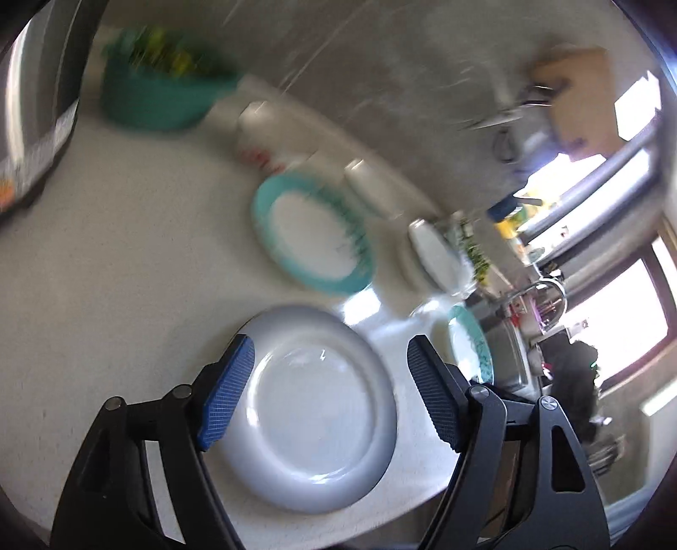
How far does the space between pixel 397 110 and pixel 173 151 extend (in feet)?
1.29

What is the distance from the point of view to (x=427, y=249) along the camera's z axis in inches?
20.50

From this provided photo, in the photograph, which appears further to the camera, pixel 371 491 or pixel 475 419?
pixel 371 491

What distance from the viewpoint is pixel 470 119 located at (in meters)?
0.42

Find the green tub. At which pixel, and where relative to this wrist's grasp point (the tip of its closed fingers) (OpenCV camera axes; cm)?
[158, 95], offset (-19.6, -23.6, 5.9)

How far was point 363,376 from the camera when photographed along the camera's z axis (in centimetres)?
29.1

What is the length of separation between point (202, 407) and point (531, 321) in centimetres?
171.8

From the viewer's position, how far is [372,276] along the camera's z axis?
15.90 inches

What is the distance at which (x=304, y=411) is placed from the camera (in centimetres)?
22.6

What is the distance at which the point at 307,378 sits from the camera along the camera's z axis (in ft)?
0.81

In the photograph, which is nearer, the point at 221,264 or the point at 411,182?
the point at 221,264

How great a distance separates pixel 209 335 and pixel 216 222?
12.7cm

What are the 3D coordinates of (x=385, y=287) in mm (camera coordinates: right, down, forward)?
(81, 19, 414)

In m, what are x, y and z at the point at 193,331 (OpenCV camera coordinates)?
(-0.120, 0.047, 0.196)

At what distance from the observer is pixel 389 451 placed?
251 mm

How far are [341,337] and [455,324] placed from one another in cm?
34.0

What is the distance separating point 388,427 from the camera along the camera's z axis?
0.27 meters

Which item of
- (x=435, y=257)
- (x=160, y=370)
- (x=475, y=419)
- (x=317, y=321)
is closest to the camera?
(x=475, y=419)
